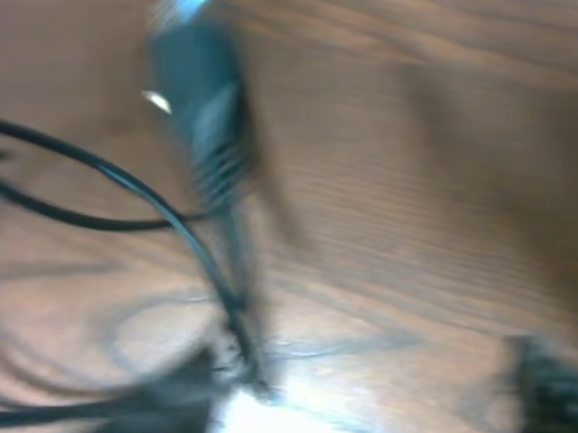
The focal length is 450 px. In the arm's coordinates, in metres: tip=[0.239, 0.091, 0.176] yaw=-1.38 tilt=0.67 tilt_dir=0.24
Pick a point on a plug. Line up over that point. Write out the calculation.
Plug: pixel (196, 65)
Where the gripper would land: (368, 357)
Error right in the picture ≈ -0.120 m
Error up in the picture ≈ 0.194 m
Picture right, in the arm's axes = (cos(yaw), sin(yaw)) = (cos(-1.38), sin(-1.38)) = (0.190, -0.982)
Picture up, in the arm's axes = (-sin(yaw), cos(yaw)) = (0.982, 0.190)
Move = error right × picture right + error up × picture up = -0.120 × (0.190, -0.982) + 0.194 × (0.982, 0.190) = (0.168, 0.155) m
Target = tip + move = (0.239, 0.091) + (0.168, 0.155) = (0.407, 0.246) m
Distance to move = √(0.168² + 0.155²) = 0.229 m
Lined up to begin with (within 0.02 m)? 0.229 ≥ 0.02, so no
